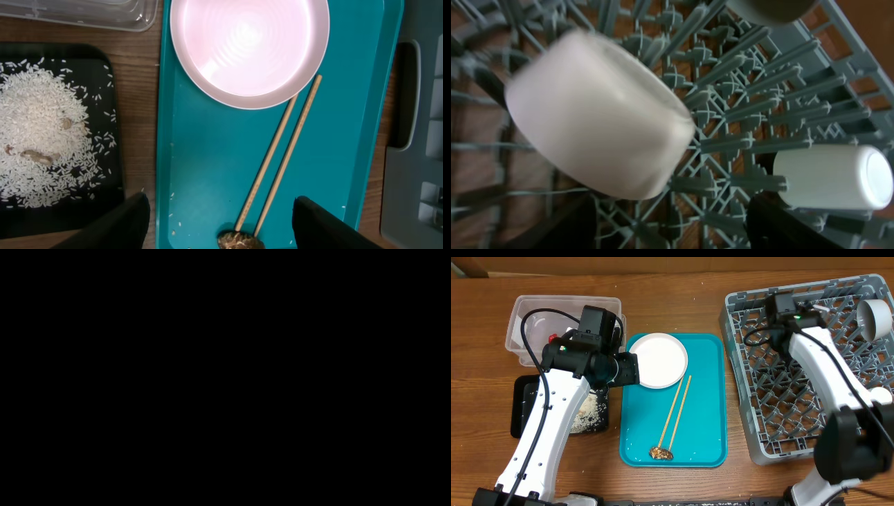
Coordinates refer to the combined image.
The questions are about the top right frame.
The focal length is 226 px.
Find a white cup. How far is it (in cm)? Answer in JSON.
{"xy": [831, 176], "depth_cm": 20.9}
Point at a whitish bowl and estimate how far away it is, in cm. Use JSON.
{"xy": [599, 113], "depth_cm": 11.5}
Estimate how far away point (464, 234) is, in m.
0.17
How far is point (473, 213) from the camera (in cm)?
17.1
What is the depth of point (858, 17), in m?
0.38
